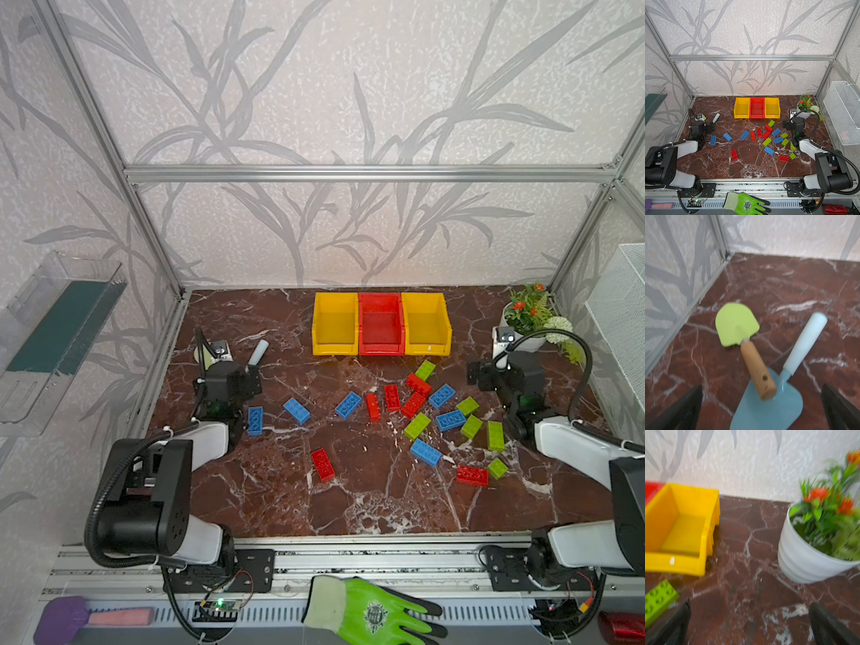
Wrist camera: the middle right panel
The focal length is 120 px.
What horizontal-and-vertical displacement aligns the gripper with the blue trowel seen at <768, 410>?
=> right by 0.9 cm / down by 6.4 cm
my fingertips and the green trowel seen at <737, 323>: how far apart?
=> 14.8 cm
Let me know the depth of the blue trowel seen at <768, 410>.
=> 14.2 cm
